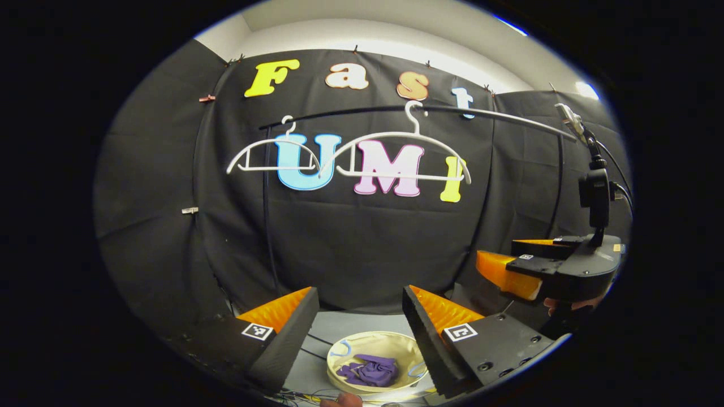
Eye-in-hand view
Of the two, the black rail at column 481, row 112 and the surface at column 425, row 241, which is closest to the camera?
black rail at column 481, row 112
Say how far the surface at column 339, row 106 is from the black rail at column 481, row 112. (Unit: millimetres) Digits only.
711
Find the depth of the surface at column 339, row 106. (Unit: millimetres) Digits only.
761
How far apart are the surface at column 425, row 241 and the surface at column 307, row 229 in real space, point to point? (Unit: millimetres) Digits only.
660
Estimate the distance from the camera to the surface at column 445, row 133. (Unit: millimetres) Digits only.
888
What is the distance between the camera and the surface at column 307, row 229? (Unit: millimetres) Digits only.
869
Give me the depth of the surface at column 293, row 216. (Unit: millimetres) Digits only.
846
